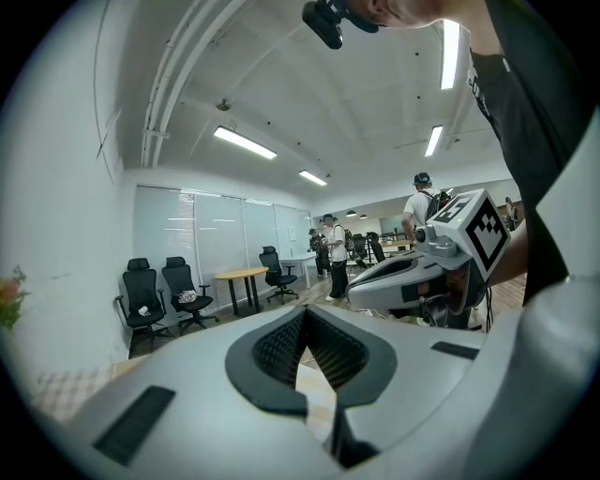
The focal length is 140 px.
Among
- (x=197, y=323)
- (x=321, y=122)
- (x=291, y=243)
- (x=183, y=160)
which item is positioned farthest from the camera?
(x=291, y=243)

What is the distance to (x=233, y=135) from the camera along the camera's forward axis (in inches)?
66.90

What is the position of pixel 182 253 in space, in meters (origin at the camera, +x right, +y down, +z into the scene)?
(-2.056, 0.268, 2.000)

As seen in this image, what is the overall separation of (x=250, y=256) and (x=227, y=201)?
1.351 metres

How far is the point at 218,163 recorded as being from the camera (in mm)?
2662

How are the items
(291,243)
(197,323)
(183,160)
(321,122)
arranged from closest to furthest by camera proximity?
(197,323), (183,160), (321,122), (291,243)

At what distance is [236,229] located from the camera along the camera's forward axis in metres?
2.950

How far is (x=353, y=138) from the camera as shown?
3.147m

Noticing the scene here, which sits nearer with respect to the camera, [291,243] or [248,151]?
[248,151]

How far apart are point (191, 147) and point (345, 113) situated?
3254mm

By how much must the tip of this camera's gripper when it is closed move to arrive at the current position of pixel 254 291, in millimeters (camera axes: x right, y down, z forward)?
(-833, 873, 2199)

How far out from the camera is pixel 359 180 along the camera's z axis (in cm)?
453.8

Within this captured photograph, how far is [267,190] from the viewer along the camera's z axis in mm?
3849

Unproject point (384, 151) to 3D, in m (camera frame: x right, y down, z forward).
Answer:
(2.589, -2.714, 3.638)

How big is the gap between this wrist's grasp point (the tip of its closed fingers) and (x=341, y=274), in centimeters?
253.7

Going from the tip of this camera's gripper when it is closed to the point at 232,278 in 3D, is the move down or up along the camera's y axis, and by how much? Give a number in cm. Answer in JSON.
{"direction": "down", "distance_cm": 57.7}

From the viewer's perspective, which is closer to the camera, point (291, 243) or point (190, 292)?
point (190, 292)

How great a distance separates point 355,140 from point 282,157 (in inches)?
80.10

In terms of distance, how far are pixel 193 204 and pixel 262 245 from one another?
1785 millimetres

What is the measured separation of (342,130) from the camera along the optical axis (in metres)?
2.881

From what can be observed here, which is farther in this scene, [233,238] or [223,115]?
[233,238]

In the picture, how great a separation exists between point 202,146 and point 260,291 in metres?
3.488

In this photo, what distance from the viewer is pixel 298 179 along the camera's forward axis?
485.1 cm

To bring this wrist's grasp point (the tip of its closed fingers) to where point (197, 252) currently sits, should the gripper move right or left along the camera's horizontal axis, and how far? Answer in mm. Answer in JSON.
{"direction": "left", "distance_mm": 1905}

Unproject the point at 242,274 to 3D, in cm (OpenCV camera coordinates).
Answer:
(-99.3, 60.5, 221.6)

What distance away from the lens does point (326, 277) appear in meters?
4.024

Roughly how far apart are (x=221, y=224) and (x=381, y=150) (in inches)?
188.76
